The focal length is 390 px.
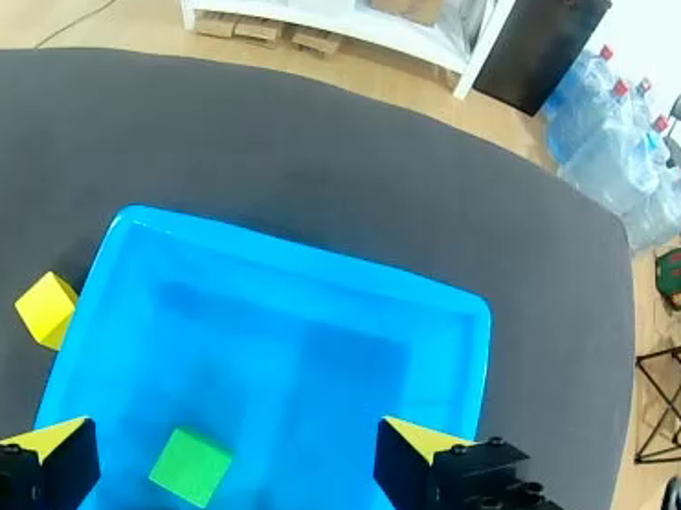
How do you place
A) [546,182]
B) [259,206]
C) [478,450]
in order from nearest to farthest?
[478,450]
[259,206]
[546,182]

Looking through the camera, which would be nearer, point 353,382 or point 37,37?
point 353,382

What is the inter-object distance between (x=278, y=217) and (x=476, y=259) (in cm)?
13.6

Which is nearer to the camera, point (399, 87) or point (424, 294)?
point (424, 294)

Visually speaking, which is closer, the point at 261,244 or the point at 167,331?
the point at 261,244

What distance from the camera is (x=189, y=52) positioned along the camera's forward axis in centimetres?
124.5

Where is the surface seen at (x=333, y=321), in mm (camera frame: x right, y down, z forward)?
(-4, 36, 211)

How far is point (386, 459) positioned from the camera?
10.5 cm

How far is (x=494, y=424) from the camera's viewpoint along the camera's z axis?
0.215 meters

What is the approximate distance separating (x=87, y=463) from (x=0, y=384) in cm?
15.4

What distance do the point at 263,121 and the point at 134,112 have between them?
0.329ft

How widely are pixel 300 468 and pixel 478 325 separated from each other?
0.378ft

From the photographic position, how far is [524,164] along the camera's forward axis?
0.304 metres

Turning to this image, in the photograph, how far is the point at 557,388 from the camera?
234mm

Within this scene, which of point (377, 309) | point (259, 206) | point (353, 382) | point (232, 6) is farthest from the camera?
point (232, 6)

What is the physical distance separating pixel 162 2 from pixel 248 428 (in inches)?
73.49

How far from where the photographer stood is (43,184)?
0.715ft

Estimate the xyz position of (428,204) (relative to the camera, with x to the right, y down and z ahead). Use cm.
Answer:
(6.2, -3.5, 26.5)

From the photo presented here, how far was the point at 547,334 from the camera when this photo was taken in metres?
0.247

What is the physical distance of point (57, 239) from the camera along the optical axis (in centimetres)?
20.5

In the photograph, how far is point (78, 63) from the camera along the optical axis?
0.882 ft

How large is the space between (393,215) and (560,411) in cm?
18.4

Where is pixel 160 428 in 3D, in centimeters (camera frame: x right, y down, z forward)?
(-9.2, 9.2, 17.4)
